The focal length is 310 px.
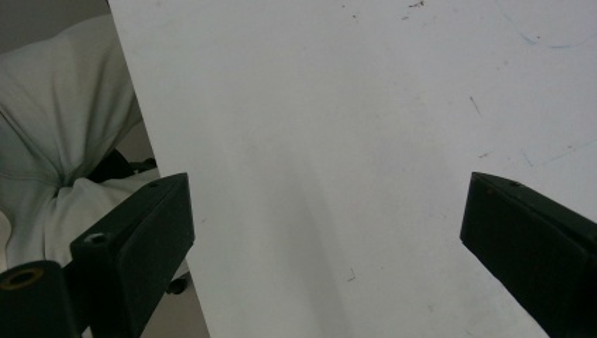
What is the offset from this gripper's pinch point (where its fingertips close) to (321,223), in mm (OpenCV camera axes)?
(8, 31, 101)

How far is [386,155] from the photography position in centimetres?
22.4

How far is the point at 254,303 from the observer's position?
0.665 ft

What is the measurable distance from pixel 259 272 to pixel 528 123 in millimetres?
224

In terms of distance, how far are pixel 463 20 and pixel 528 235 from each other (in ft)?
0.775

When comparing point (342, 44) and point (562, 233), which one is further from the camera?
point (342, 44)

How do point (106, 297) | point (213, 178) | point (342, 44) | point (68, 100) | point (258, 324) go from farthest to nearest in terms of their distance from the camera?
1. point (68, 100)
2. point (342, 44)
3. point (213, 178)
4. point (258, 324)
5. point (106, 297)

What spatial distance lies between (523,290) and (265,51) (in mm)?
228

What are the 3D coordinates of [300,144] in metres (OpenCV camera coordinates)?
(0.002, -0.018, 0.228)

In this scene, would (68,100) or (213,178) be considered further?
(68,100)

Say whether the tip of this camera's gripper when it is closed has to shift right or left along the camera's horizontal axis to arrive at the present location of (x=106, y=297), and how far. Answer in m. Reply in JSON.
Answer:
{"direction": "left", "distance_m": 0.047}

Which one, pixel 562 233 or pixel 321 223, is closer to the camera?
pixel 562 233

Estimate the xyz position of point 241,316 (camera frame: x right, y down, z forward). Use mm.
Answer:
(-37, 97, 201)

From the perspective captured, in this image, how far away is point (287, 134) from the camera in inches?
9.05

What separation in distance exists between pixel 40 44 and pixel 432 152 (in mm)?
501

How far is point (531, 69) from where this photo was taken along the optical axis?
236 mm

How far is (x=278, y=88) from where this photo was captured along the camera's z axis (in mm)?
239

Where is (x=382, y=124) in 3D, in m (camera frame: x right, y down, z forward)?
(0.063, -0.033, 0.229)

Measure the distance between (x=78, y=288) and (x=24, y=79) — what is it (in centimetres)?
45.9

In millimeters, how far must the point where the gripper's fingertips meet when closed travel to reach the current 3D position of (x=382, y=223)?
116

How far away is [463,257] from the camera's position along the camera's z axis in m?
0.205

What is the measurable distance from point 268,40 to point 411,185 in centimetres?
16.0

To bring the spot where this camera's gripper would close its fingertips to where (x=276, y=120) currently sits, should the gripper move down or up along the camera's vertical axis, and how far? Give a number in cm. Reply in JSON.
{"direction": "up", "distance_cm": 4.3}

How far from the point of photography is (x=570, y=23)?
24.4cm

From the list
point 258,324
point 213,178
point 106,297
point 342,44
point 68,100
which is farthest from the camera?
point 68,100

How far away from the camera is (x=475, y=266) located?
0.668 feet

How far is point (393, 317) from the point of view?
19.8 centimetres
